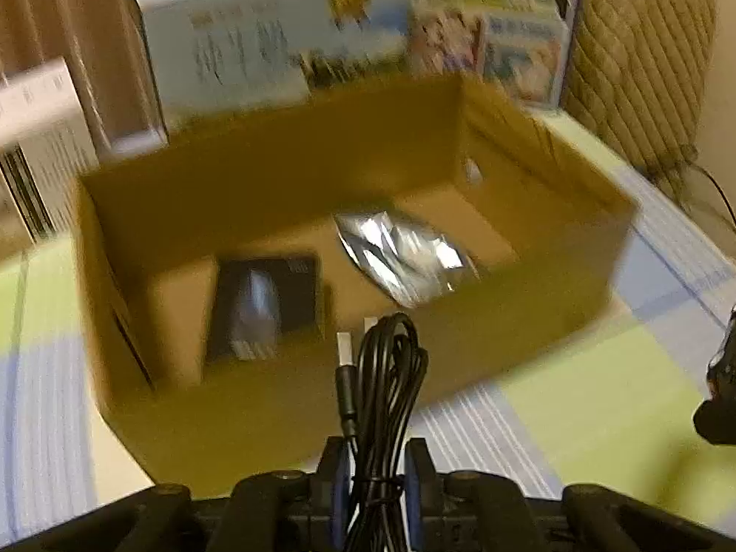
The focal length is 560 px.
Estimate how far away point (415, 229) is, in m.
0.426
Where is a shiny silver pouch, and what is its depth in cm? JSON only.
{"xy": [404, 256], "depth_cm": 42.0}
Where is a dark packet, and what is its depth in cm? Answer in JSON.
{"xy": [262, 309], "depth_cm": 37.1}
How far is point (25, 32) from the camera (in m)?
1.015
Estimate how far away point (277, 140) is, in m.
0.402
